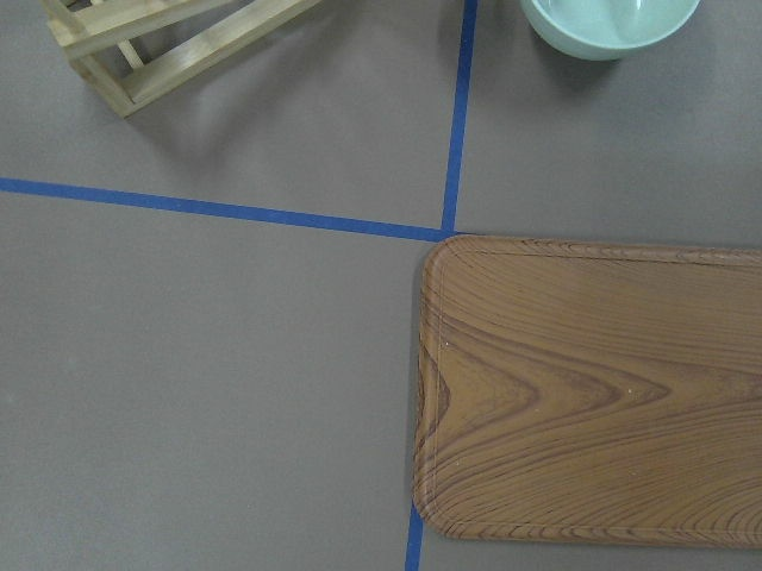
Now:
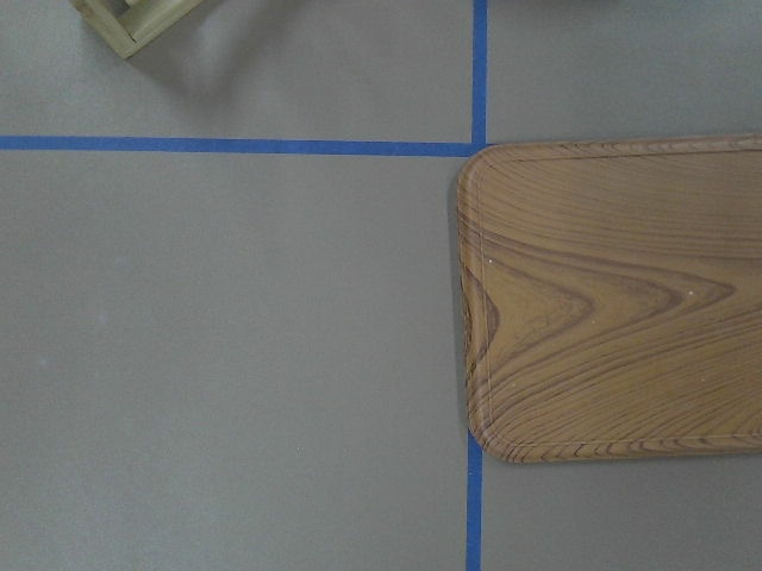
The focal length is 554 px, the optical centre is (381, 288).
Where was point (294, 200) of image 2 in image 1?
[269, 267]
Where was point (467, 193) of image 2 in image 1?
[431, 277]
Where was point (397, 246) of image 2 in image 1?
[361, 320]
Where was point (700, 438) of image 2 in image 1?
[627, 529]
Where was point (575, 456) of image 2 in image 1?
[510, 536]
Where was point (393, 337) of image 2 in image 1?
[349, 406]
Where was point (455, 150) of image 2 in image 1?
[425, 235]
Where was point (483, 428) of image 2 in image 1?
[426, 502]
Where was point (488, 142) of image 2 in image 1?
[456, 230]
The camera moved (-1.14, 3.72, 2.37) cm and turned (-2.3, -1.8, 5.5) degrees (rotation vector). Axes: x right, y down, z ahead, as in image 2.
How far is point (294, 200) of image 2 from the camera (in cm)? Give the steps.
In image 1: (269, 267)
Lens distortion: small
With the camera's turn undone = (269, 267) rotated by (2.3, 1.8, -5.5) degrees = (284, 255)
Shift in y = 255 - 200 = 55 px
Pixels from centre = 255 - 288 = -33 px
Depth = (focal length * move down - pixels from centre * move ahead) / shift = (554 * 3.72 - (-33) * 2.37) / 55 = (2060.88 - (-78.21)) / 55 = 2139.09 / 55 = 38.9 cm
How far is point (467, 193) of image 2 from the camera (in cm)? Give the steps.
In image 1: (431, 277)
Lens distortion: small
With the camera's turn undone = (431, 277) rotated by (2.3, 1.8, -5.5) degrees = (446, 249)
Shift in y = 249 - 193 = 56 px
Pixels from centre = 249 - 288 = -39 px
Depth = (focal length * move down - pixels from centre * move ahead) / shift = (554 * 3.72 - (-39) * 2.37) / 56 = (2060.88 - (-92.43)) / 56 = 2153.31 / 56 = 38.5 cm
